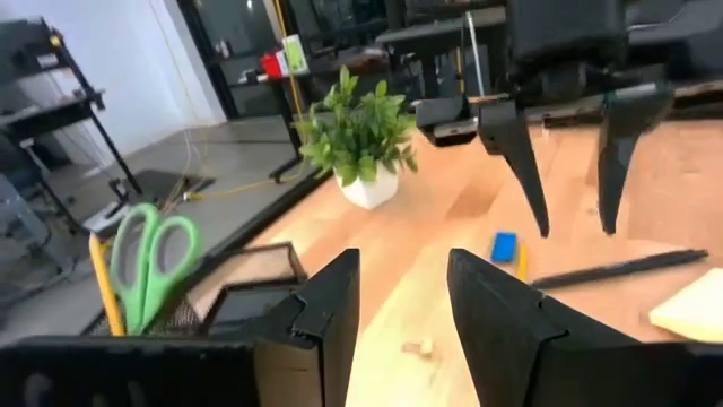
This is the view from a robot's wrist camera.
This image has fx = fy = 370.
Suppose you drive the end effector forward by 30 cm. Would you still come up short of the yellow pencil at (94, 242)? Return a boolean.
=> false
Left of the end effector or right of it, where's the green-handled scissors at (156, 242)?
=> The answer is left.
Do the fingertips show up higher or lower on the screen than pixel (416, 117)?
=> In the picture, the fingertips appear lower than pixel (416, 117).
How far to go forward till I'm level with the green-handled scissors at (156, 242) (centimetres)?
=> That'd be 16.0 cm.
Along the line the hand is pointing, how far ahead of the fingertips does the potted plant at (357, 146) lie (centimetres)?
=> Roughly 37.0 cm.
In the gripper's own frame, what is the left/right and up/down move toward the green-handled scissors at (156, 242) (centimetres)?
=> Go 17.3 cm to the left and 6.7 cm down.
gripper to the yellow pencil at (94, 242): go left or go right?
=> Left, no doubt.
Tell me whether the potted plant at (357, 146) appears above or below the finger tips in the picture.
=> The potted plant at (357, 146) appears above the finger tips in the picture.
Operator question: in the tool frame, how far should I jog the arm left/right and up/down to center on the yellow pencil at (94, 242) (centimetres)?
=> The in-plane displacement from the gripper axis to the yellow pencil at (94, 242) amounts to 22.5 cm to the left and 6.9 cm down.
